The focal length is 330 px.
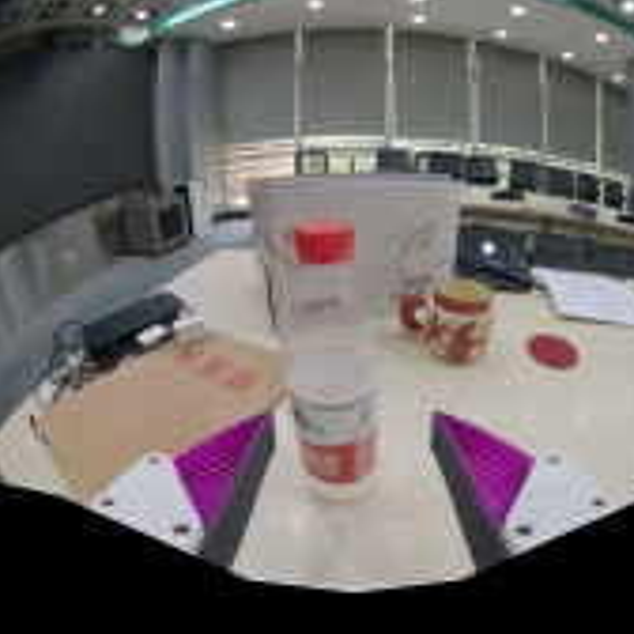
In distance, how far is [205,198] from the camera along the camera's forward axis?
393.1 centimetres

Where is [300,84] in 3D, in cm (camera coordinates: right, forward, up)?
(-36.5, 407.0, 346.1)

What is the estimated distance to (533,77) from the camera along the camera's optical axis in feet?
11.071

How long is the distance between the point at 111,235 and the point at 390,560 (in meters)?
4.248

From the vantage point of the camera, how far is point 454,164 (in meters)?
4.006

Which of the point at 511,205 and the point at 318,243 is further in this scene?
the point at 511,205

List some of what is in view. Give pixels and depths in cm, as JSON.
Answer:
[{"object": "table", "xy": [594, 401], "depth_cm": 29.5}]

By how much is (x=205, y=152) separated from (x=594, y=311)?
193.44 inches

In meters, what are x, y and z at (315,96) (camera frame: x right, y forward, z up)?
(-0.122, 4.135, 3.273)

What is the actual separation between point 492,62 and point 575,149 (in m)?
2.118

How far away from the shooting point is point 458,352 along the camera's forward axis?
0.396 meters

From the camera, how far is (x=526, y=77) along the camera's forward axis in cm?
341.6

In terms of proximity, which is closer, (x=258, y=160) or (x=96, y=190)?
(x=96, y=190)

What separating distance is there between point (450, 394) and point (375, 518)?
185 millimetres

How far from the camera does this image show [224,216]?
4.794 meters

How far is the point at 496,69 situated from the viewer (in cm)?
349.0

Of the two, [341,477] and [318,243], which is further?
[341,477]

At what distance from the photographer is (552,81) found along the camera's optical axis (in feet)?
10.794
